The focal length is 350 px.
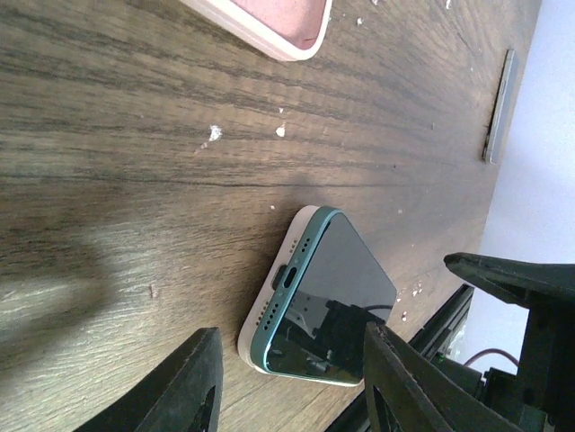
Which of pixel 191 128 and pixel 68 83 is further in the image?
pixel 191 128

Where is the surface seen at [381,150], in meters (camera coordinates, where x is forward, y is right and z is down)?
(0.215, 0.055, -0.042)

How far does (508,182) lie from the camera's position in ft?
2.200

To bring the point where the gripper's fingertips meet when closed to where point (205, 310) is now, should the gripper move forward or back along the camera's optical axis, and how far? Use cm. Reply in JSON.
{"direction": "forward", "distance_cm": 3.3}

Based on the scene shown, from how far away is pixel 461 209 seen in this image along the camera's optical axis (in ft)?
1.466

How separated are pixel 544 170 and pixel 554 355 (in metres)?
0.582

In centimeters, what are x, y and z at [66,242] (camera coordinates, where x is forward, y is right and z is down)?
(8.5, -5.5, 0.6)

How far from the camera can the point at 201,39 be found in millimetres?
101

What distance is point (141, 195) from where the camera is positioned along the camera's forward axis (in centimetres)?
9.8

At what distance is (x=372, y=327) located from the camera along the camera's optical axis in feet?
0.293

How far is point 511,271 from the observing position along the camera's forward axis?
0.519 feet

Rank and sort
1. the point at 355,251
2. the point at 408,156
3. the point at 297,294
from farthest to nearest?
the point at 408,156 → the point at 355,251 → the point at 297,294

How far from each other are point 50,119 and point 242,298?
0.301ft

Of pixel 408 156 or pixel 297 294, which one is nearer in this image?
pixel 297 294

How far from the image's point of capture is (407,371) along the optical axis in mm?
67

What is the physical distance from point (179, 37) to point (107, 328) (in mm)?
83

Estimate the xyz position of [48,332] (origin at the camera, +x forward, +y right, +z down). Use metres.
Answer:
(0.086, -0.060, 0.028)

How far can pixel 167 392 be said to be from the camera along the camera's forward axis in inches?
2.38

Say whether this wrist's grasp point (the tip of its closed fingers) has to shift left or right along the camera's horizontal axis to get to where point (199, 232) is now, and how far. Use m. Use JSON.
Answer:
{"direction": "left", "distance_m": 0.031}

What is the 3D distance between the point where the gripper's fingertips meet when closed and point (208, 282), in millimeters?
45

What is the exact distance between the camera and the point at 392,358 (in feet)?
0.236

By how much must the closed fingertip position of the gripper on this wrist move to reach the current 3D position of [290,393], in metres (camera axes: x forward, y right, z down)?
(0.101, -0.001, 0.063)

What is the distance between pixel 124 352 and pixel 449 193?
1.181 ft

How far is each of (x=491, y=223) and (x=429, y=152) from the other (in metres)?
0.497

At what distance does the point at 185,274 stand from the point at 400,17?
0.180m

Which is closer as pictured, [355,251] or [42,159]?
[42,159]

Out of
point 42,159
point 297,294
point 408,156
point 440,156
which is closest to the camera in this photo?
point 42,159
